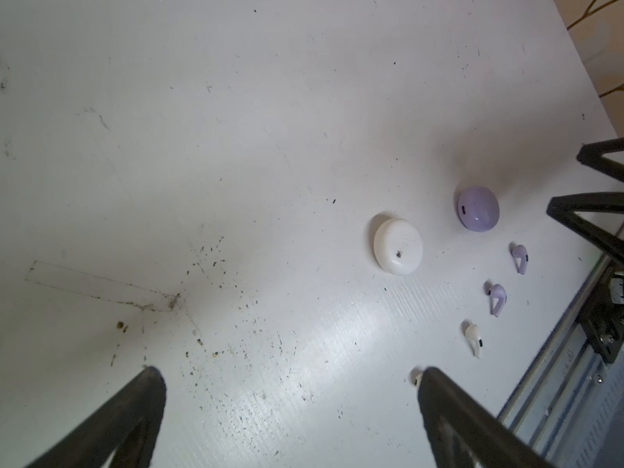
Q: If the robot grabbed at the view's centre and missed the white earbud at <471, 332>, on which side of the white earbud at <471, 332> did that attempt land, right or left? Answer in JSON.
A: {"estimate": "left"}
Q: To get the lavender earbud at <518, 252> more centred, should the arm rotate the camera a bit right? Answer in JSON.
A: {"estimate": "yes"}
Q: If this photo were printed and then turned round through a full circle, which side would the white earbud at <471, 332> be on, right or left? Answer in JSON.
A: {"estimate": "right"}
